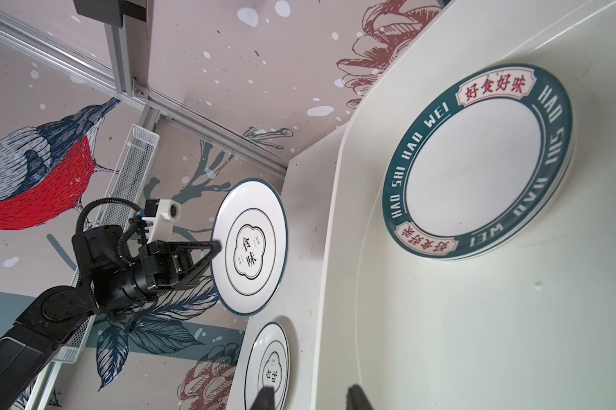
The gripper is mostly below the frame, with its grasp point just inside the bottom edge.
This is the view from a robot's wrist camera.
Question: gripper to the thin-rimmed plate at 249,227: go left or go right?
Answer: Left.

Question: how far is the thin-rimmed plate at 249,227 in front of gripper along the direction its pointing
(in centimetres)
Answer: 30.1 cm.

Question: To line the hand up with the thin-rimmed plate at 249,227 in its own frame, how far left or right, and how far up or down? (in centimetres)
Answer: 8.2 cm to the left, 7.4 cm down.

